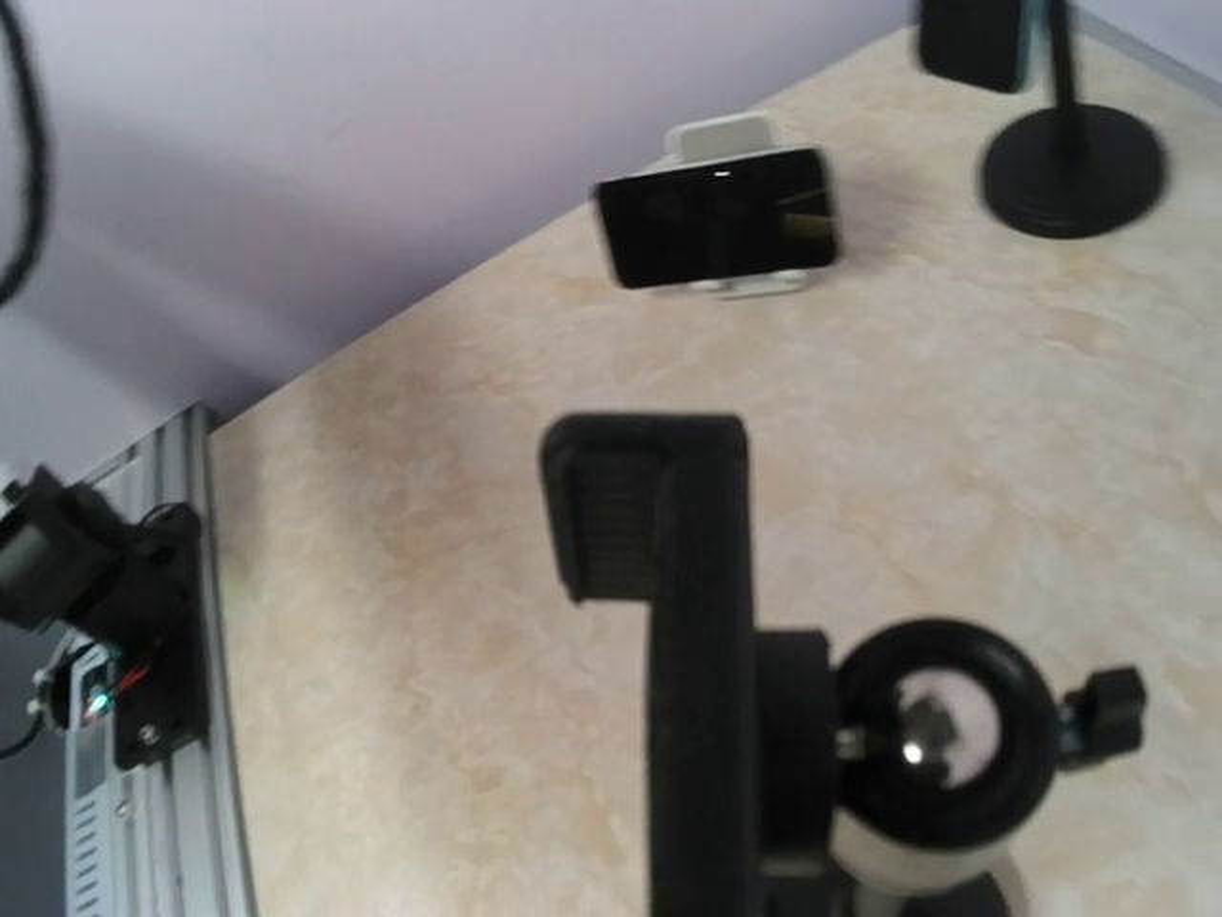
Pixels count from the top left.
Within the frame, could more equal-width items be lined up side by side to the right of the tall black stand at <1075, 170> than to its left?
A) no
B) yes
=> A
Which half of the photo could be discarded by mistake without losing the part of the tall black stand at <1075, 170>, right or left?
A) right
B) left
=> B
